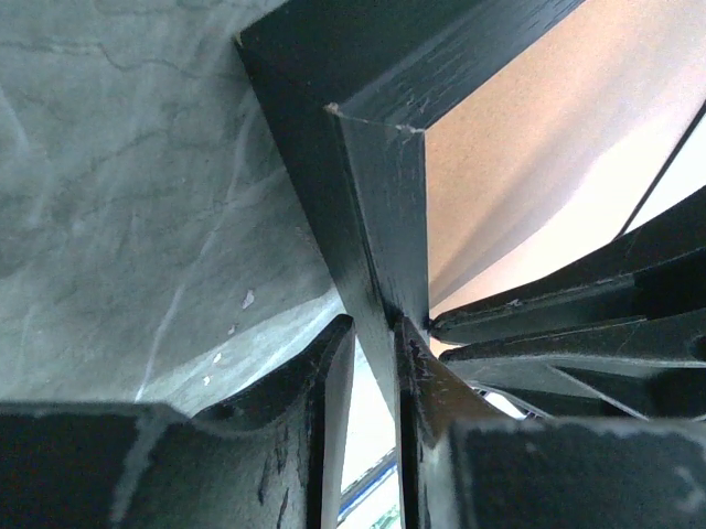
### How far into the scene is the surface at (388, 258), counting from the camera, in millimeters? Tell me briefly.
The distance from the camera to the surface at (388, 258) is 109 mm.

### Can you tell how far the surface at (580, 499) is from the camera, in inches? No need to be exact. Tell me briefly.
Looking through the camera, the surface at (580, 499) is about 1 in away.

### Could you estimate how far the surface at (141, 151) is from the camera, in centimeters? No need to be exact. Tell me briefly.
The surface at (141, 151) is at a depth of 8 cm.

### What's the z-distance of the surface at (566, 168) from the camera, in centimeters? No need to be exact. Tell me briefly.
The surface at (566, 168) appears at a camera distance of 26 cm.

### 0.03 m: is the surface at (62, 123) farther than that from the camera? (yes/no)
Yes

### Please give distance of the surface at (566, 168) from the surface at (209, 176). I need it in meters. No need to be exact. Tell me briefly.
The distance from the surface at (566, 168) to the surface at (209, 176) is 0.22 m.

